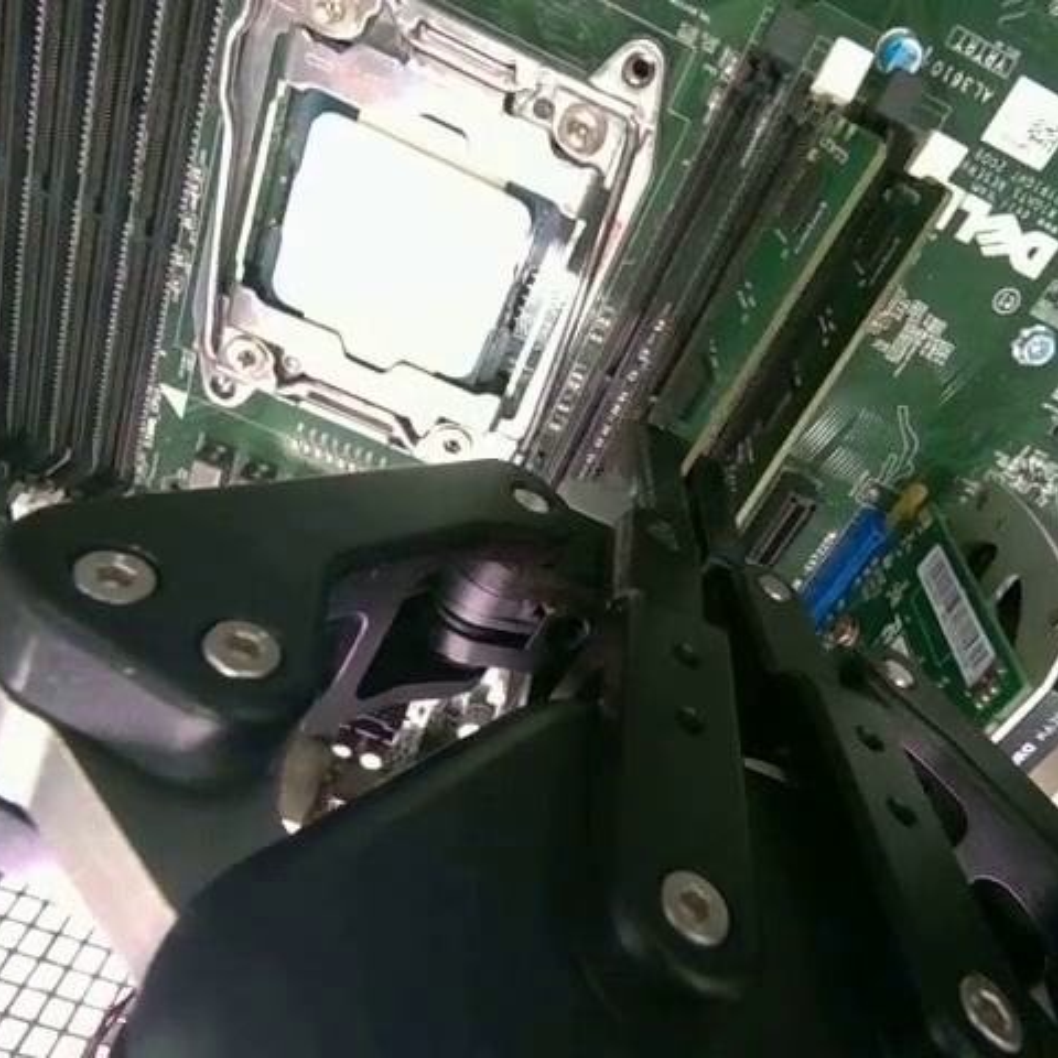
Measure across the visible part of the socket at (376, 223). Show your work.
Real size: about 7.8 cm
Edge pixels: (214, 196), (616, 264)
Size in the image = sqrt((616 - 214)^2 + (264 - 196)^2) = 408 px
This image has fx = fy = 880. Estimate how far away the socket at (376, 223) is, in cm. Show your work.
Distance = focal length * real size / size in the image = 880 * 7.8 / 408 = 16.8 cm
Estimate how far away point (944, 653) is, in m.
0.15
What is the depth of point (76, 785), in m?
0.07
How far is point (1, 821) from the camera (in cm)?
7.8
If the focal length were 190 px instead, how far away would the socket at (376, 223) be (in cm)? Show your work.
Distance = focal length * real size / size in the image = 190 * 7.8 / 408 = 3.6 cm
